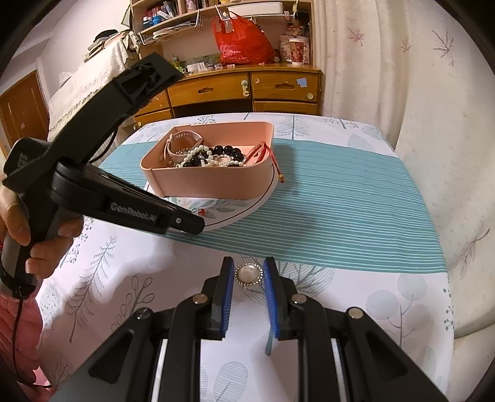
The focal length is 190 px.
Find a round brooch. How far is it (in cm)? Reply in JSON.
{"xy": [248, 274], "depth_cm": 12.1}
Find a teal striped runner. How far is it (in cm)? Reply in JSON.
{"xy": [346, 208], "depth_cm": 20.2}
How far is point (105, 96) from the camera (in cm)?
6.5
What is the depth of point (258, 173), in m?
0.203
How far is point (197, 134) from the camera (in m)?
0.295
